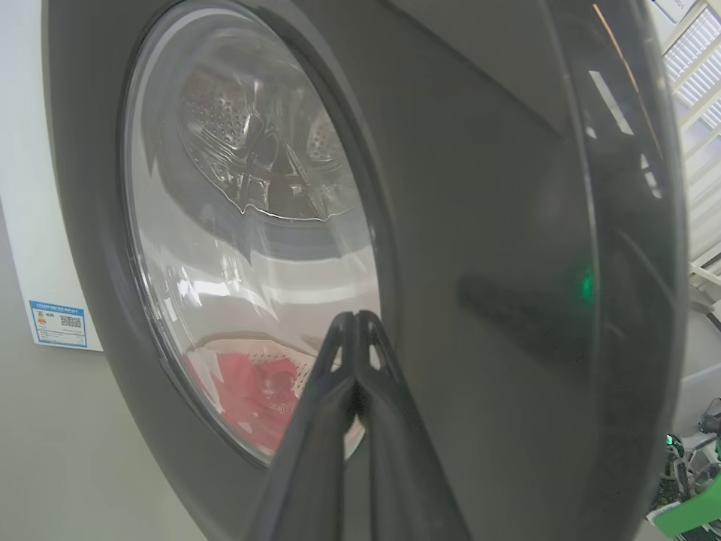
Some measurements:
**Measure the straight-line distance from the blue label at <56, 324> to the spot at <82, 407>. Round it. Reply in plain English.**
In the real scene, the blue label at <56, 324> and the spot at <82, 407> are separated by 7 in, point to point.

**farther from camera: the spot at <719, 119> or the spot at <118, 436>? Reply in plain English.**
Comparing how far the spot at <719, 119> and the spot at <118, 436> are from the camera, the farther is the spot at <719, 119>.

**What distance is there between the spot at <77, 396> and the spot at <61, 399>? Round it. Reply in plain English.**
The estimated distance from the spot at <61, 399> to the spot at <77, 396> is 1 in.

